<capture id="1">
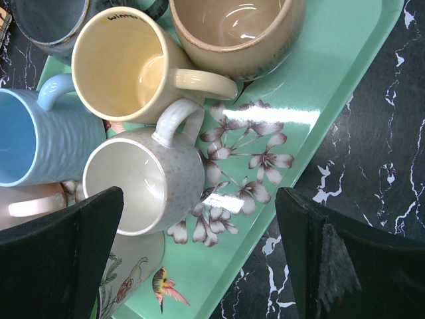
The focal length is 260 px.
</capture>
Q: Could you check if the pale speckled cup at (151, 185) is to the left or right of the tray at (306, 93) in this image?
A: left
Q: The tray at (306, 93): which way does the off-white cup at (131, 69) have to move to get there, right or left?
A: right
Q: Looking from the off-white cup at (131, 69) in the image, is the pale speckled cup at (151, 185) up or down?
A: down
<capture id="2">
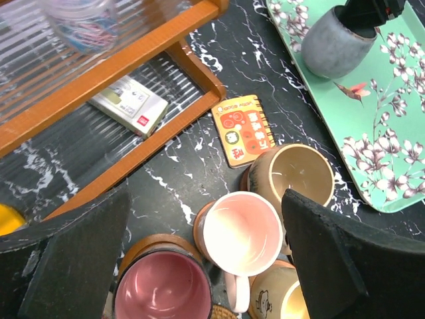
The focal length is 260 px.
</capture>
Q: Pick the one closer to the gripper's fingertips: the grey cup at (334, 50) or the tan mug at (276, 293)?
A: the tan mug
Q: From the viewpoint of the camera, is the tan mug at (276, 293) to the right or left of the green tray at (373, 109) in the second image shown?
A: left
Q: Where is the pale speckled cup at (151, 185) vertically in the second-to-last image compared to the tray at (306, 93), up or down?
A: down
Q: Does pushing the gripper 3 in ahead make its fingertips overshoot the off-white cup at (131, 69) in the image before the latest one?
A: no
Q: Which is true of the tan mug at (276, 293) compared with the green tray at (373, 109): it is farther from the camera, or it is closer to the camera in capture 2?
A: closer
